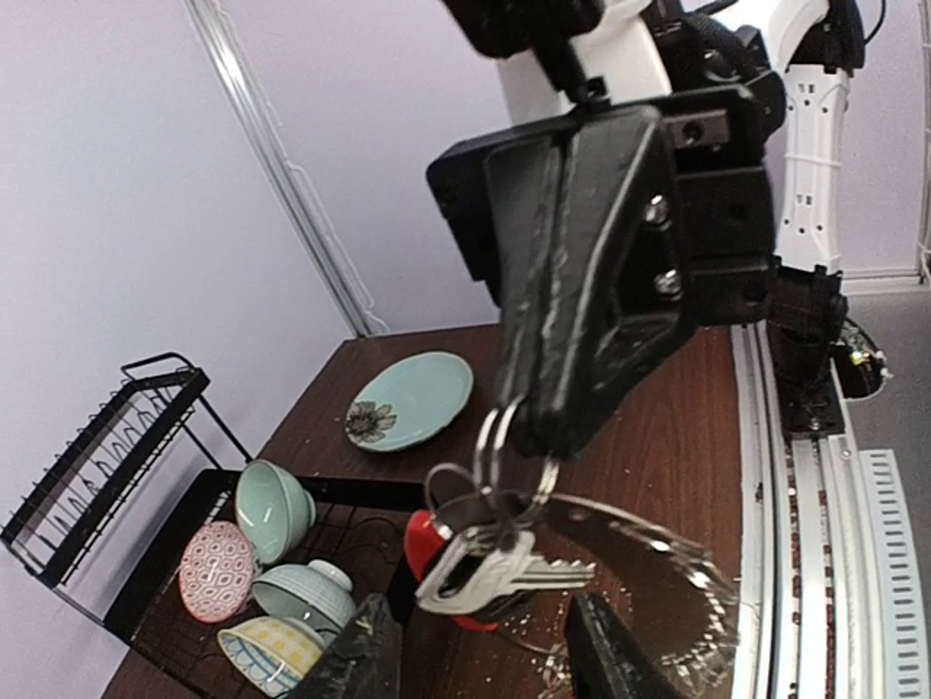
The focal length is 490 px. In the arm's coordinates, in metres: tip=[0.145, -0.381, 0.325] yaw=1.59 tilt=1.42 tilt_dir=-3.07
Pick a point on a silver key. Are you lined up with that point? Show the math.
Silver key: at (512, 571)
Spot straight below the gripper: (484, 614)
Gap right in the image ≈ 0.010 m
Gap up in the image ≈ 0.003 m
Image right, in the arm's axes = (cos(yaw), sin(yaw)) = (cos(1.59), sin(1.59)) = (-0.019, 1.000)
Image up, in the arm's axes = (-sin(yaw), cos(yaw)) = (-1.000, -0.019)
Move = gap right × image right + gap up × image up = 0.010 × (-0.019, 1.000) + 0.003 × (-1.000, -0.019) = (-0.003, 0.010) m
New position = tip + move = (0.145, -0.381) + (-0.003, 0.010) = (0.142, -0.371) m
Length of the move = √((-0.003)² + 0.010²) = 0.010 m
Lined up (within 0.02 m)? 0.010 < 0.02, so yes
